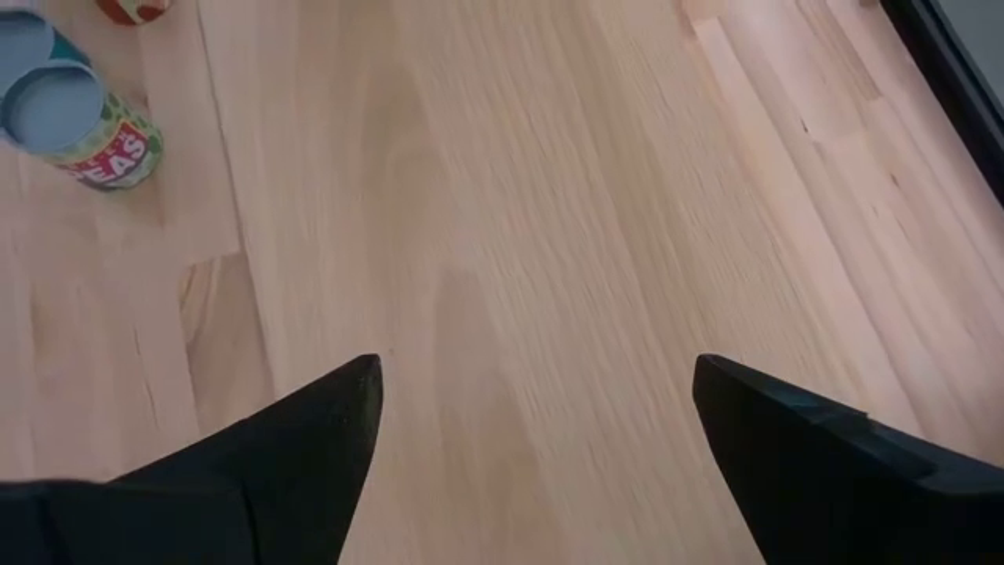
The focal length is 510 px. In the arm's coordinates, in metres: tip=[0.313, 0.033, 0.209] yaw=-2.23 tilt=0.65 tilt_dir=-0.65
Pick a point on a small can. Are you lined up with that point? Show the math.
Small can: pixel (33, 44)
Spot straight below the gripper: (530, 398)
Gap right in the image ≈ -0.333 m
Gap up in the image ≈ 0.244 m
Image right, in the arm's axes = (cos(yaw), sin(yaw)) = (cos(-2.23), sin(-2.23)) = (-0.612, -0.790)
Image up, in the arm's axes = (-sin(yaw), cos(yaw)) = (0.790, -0.612)
Move = gap right × image right + gap up × image up = -0.333 × (-0.612, -0.790) + 0.244 × (0.790, -0.612) = (0.397, 0.114) m
New position = tip + move = (0.313, 0.033) + (0.397, 0.114) = (0.710, 0.147) m
Length of the move = √(0.397² + 0.114²) = 0.413 m
Lined up (within 0.02 m)? 0.413 ≥ 0.02, so no
